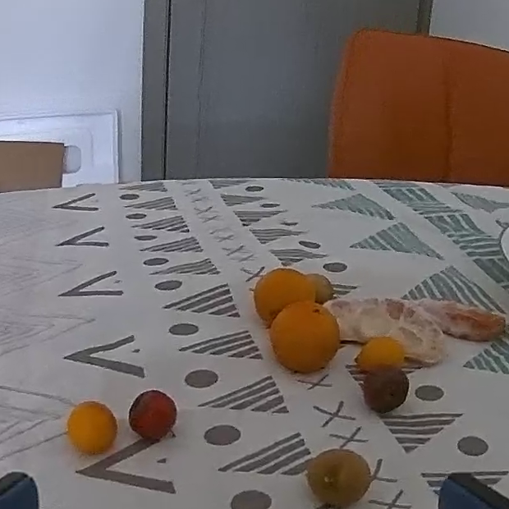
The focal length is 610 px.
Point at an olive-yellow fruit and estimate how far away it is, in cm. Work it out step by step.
Pixel: (339, 477)
Opposite edges: (312, 494), (366, 461)
Apparent span = √((366 - 312)² + (494 - 461)²) = 63 px
Actual span ≈ 2.9 cm
Depth = focal length × actual span / apparent span = 610 × 2.9 / 63 = 28.1 cm
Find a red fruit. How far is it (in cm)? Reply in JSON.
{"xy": [152, 414], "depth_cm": 29.2}
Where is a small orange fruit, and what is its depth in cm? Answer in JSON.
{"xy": [93, 428], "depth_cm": 28.0}
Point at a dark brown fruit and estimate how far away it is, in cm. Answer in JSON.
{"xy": [386, 391], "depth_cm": 32.1}
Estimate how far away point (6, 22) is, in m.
1.46
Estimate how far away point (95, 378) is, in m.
0.33
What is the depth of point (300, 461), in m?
0.29
